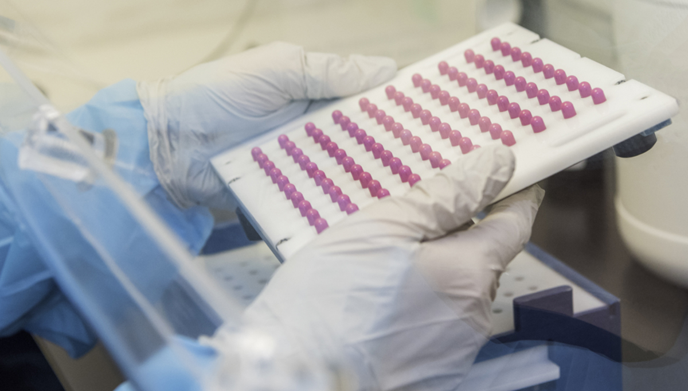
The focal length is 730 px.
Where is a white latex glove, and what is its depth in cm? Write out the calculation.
Pixel: (240, 109)
Edges: (151, 150), (391, 59)
Span in pixels = √((391 − 151)² + (150 − 59)²) = 257 px
True span ≈ 15.5 cm
Distance from the camera = focal length × true span / span in pixels = 730 × 15.5 / 257 = 44.0 cm
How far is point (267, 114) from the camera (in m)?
0.446
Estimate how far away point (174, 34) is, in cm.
47.1
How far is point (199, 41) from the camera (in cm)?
47.1
